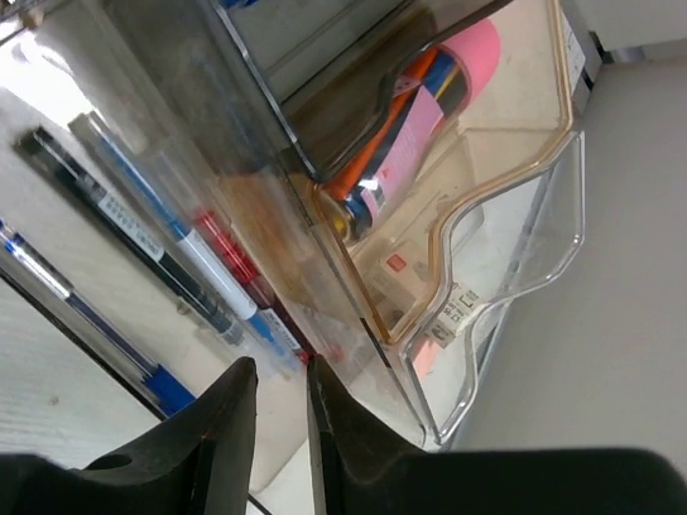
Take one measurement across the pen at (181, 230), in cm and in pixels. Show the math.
Actual size ≈ 13.4 cm
Opposite edges: (79, 116), (291, 352)
Size in pixels = √((291 − 79)² + (352 − 116)²) = 317 px
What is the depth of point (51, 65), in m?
0.15
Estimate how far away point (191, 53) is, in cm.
14.1
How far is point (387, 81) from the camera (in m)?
0.18
